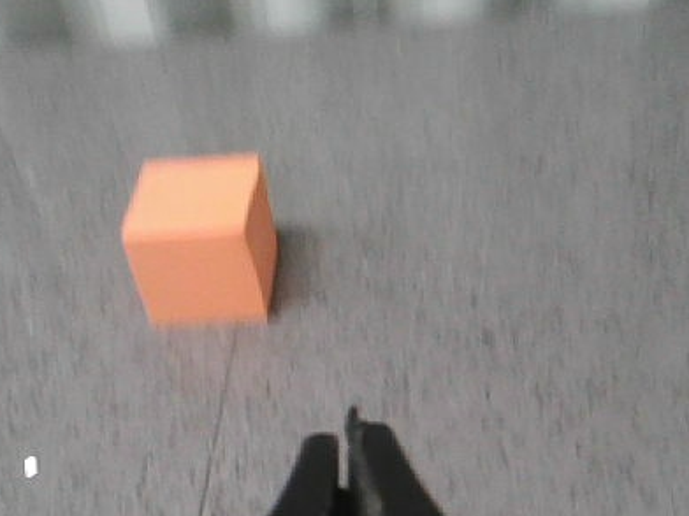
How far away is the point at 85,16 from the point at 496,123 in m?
0.375

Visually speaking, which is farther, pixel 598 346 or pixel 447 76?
pixel 447 76

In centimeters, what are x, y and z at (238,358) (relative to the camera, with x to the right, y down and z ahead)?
(-5.2, 4.9, 41.9)

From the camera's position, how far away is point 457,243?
0.468 m

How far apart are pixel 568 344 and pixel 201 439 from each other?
0.174m

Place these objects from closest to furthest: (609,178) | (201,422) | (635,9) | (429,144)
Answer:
(201,422) → (609,178) → (429,144) → (635,9)

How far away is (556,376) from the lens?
392 mm

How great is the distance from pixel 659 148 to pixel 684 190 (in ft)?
0.137

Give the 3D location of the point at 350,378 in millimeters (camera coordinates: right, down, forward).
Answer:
(3, 56, 402)

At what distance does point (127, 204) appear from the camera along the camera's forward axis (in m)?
0.525

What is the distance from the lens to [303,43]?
67.5 centimetres

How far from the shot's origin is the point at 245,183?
426 mm

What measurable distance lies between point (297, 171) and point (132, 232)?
0.155 meters

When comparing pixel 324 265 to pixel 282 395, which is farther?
pixel 324 265

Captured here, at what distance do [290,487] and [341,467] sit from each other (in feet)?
0.655

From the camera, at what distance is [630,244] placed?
456mm

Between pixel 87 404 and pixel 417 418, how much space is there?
15.4cm

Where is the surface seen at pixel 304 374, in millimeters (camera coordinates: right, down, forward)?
(-19, 55, 407)

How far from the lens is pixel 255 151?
0.556m

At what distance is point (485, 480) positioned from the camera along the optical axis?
35.4cm

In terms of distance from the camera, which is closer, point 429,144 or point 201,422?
point 201,422

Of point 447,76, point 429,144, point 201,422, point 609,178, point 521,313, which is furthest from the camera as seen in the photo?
point 447,76

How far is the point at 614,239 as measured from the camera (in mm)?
459
